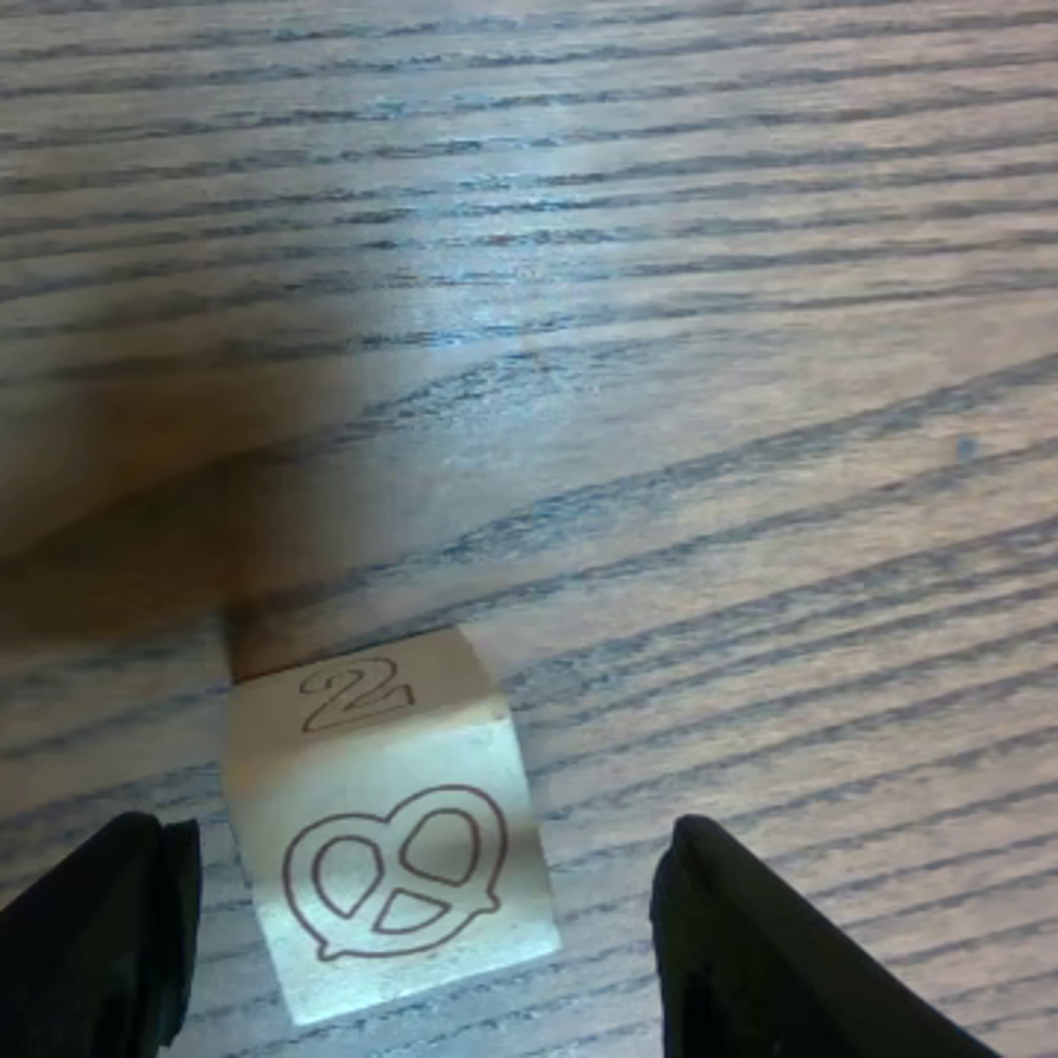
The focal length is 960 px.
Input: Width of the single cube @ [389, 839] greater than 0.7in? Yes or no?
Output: yes
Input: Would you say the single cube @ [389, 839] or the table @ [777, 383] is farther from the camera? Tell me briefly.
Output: Probably the table.
